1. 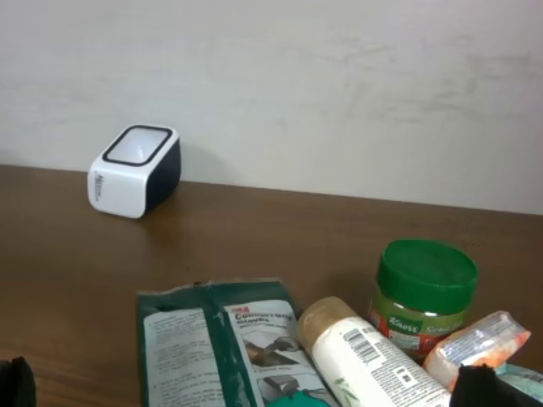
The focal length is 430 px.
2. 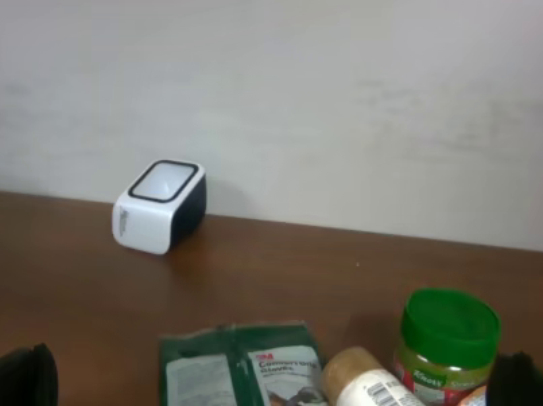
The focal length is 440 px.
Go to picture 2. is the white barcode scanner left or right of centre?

left

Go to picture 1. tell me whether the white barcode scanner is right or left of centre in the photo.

left

